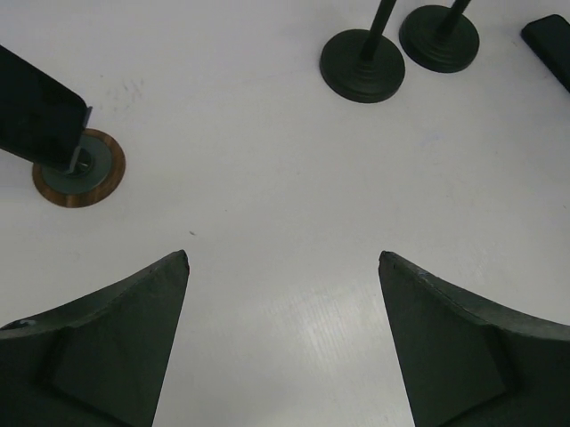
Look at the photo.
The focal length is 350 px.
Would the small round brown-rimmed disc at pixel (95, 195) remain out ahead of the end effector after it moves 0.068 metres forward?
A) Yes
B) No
A)
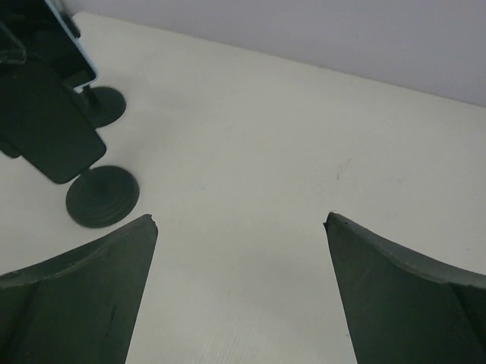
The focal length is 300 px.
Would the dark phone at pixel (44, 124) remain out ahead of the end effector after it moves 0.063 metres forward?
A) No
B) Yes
B)
